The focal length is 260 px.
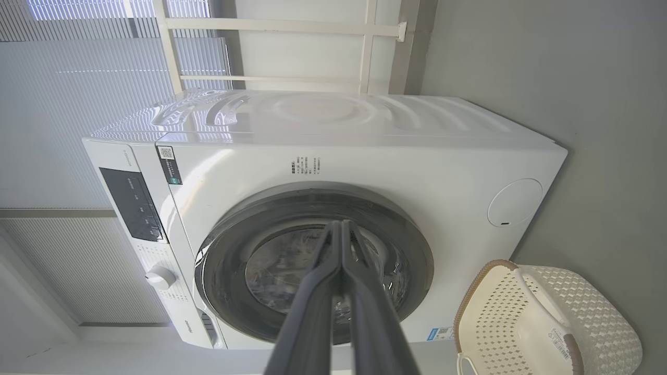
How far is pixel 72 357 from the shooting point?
154.6cm

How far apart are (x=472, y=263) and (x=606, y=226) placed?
22.1 cm

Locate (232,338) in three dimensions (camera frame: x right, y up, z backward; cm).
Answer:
(-24.1, -36.3, -60.1)

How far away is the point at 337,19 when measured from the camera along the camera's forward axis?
38.34 inches

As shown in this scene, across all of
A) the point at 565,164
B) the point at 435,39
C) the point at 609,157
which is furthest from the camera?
the point at 435,39

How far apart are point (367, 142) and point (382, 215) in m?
0.115

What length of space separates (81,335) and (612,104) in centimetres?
279.3

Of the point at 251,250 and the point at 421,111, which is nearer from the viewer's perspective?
the point at 251,250

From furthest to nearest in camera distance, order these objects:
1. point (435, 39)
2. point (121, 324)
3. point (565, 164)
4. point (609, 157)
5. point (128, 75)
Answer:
point (121, 324)
point (128, 75)
point (435, 39)
point (565, 164)
point (609, 157)

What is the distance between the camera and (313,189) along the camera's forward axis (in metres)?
0.380

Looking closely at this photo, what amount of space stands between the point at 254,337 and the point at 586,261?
0.647 meters

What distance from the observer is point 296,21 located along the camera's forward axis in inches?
36.97

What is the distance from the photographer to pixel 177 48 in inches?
38.77

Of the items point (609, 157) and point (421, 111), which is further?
point (421, 111)

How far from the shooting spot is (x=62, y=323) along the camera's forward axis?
1610 millimetres

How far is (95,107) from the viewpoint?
3.529 ft

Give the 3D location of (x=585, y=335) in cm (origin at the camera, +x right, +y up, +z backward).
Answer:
(30.4, -17.8, -28.9)

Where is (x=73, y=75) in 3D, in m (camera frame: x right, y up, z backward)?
(-1.086, 0.468, -1.006)

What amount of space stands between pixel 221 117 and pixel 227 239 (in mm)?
215

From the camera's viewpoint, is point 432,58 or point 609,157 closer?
point 609,157

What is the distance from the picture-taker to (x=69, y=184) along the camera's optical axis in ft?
4.059

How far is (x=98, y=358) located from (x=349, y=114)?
2265 millimetres

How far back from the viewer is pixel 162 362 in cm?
155.1
